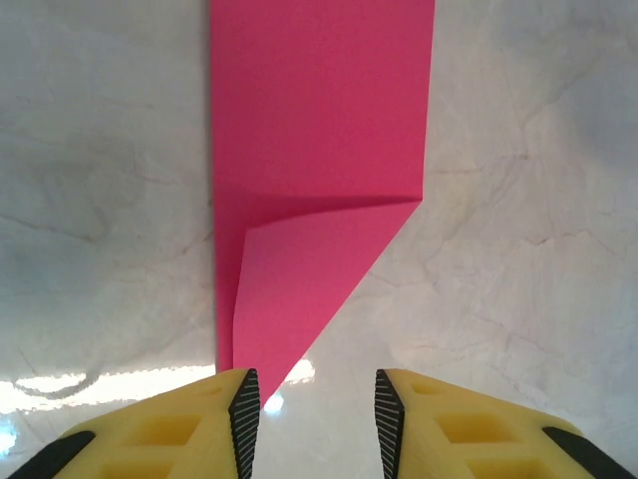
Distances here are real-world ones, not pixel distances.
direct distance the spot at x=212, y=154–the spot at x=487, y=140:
14 centimeters.
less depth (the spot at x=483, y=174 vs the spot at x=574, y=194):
The spot at x=483, y=174.
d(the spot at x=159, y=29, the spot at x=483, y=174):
16 centimeters.
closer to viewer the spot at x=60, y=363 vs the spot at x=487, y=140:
The spot at x=60, y=363.
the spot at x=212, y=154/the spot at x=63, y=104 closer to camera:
The spot at x=63, y=104.
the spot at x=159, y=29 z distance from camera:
12 centimeters.
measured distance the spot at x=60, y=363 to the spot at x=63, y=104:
8 centimeters.
